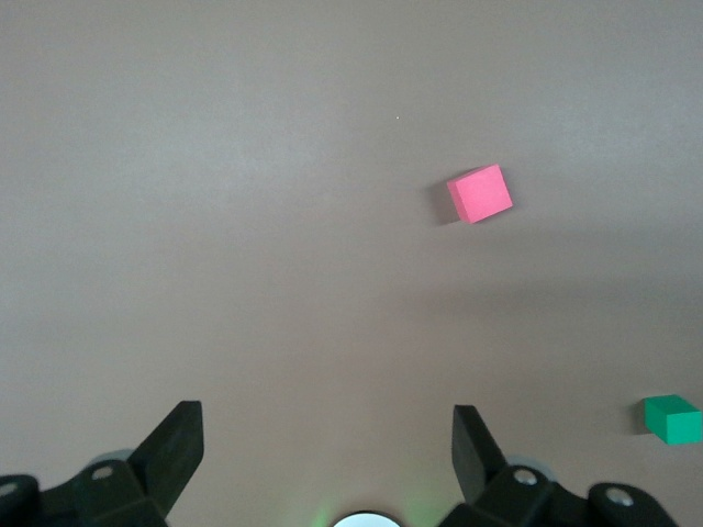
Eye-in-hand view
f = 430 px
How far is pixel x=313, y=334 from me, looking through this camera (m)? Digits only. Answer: 0.655
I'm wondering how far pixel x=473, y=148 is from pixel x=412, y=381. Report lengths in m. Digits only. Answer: 0.360
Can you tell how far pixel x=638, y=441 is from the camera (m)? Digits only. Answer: 0.672
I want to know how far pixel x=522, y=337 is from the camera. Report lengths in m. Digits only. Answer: 0.646
